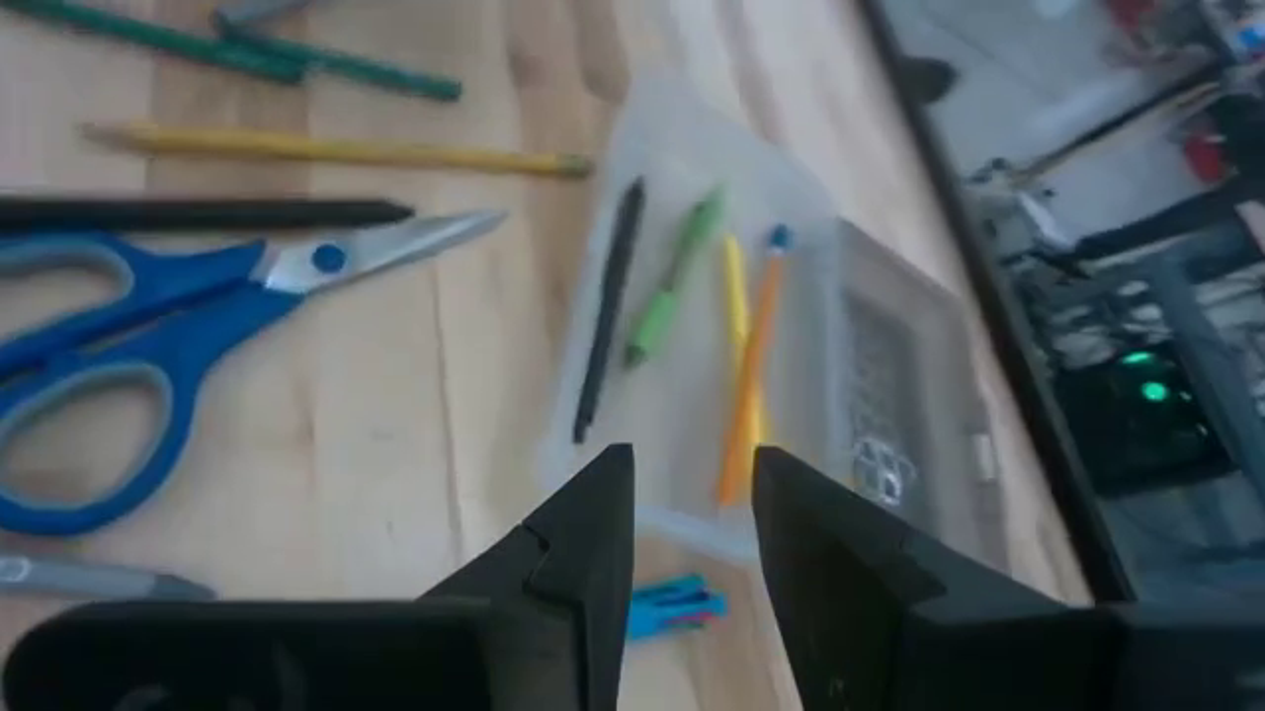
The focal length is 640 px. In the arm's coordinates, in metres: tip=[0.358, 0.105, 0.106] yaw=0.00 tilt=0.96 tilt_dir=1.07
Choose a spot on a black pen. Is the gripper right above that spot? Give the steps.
Black pen: pixel (198, 210)
Where the gripper would land: (442, 559)
Gap right in the picture ≈ -0.090 m
Gap up in the picture ≈ 0.095 m
Picture right, in the arm's axes = (cos(yaw), sin(yaw)) = (cos(0.00), sin(0.00)) = (1.000, 0.000)
Picture up, in the arm's axes = (-sin(yaw), cos(yaw)) = (0.000, 1.000)
Move = gap right × picture right + gap up × picture up = -0.090 × (1.000, 0.000) + 0.095 × (0.000, 1.000) = (-0.090, 0.095) m
New position = tip + move = (0.358, 0.105) + (-0.090, 0.095) = (0.268, 0.200) m
Length of the move = √((-0.090)² + 0.095²) = 0.131 m
Lined up (within 0.02 m)? 0.131 ≥ 0.02, so no
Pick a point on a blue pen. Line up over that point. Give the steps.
Blue pen: pixel (661, 605)
Where the gripper would land: (442, 559)
Gap right in the picture ≈ 0.079 m
Gap up in the picture ≈ -0.010 m
Picture right, in the arm's axes = (cos(yaw), sin(yaw)) = (cos(0.00), sin(0.00)) = (1.000, 0.000)
Picture up, in the arm's axes = (-sin(yaw), cos(yaw)) = (0.000, 1.000)
Move = gap right × picture right + gap up × picture up = 0.079 × (1.000, 0.000) + (-0.010) × (0.000, 1.000) = (0.079, -0.010) m
New position = tip + move = (0.358, 0.105) + (0.079, -0.010) = (0.437, 0.095) m
Length of the move = √(0.079² + (-0.010)²) = 0.080 m
Already lined up (within 0.02 m)? 0.080 ≥ 0.02, so no
